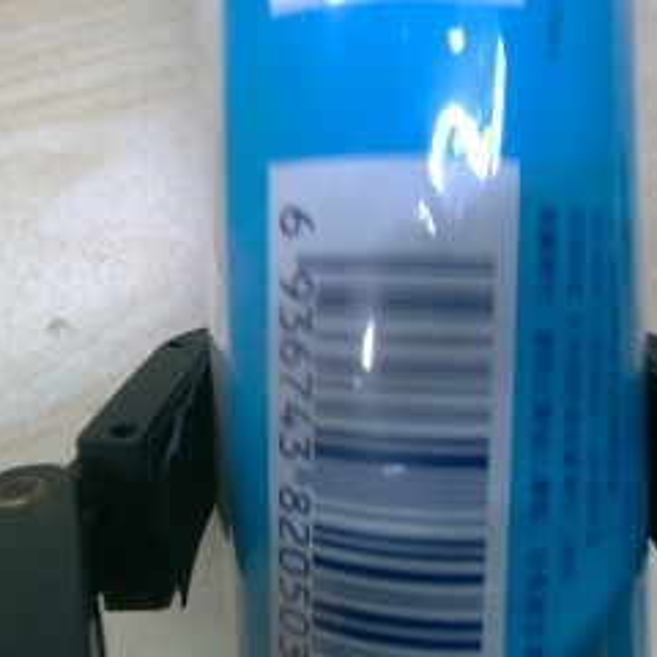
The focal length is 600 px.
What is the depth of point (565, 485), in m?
0.062
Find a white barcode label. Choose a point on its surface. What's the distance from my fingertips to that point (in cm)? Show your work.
Where the fingertips would meet: pixel (406, 368), depth ≈ 11.4 cm
White barcode label: pixel (390, 253), depth ≈ 5.9 cm
Ahead = object depth - fingertip depth = 5.9 - 11.4 = -5.5 cm
Right of the fingertips ≈ -0.6 cm
Down from the fingertips ≈ -1.5 cm
Total distance = √(ahead² + right² + down²) = √((-5.5)² + (-0.6)² + (-1.5)²) = 5.7 cm
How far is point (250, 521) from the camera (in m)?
0.067
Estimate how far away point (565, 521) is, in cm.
6.2
